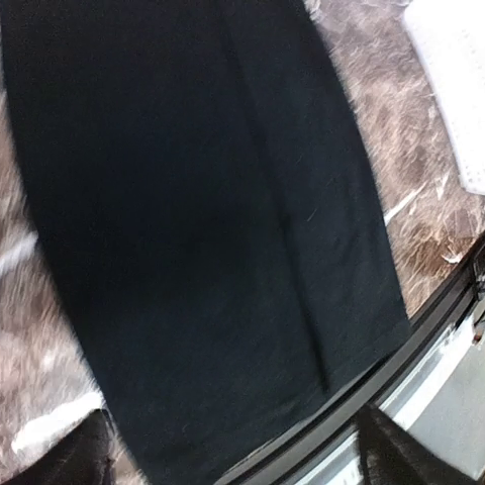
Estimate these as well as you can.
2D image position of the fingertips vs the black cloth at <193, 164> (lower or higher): lower
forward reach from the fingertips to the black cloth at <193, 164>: 6 inches
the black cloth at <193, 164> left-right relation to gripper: left
